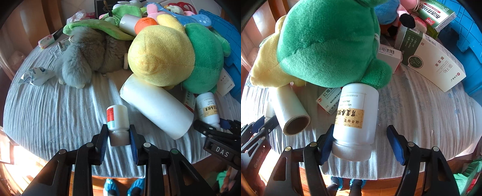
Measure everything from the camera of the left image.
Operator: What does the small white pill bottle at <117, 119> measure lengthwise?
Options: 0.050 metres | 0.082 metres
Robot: 0.050 metres
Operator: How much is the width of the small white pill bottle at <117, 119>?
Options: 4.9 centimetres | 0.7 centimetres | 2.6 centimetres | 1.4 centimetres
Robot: 2.6 centimetres
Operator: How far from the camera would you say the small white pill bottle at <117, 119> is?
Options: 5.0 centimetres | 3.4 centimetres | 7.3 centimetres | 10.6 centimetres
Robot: 10.6 centimetres
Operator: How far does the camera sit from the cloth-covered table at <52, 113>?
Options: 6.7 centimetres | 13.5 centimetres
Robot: 13.5 centimetres
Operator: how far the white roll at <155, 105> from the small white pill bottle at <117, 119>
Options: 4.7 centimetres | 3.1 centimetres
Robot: 4.7 centimetres
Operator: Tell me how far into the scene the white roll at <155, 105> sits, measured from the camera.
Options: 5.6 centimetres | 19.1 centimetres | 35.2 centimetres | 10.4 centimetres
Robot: 10.4 centimetres
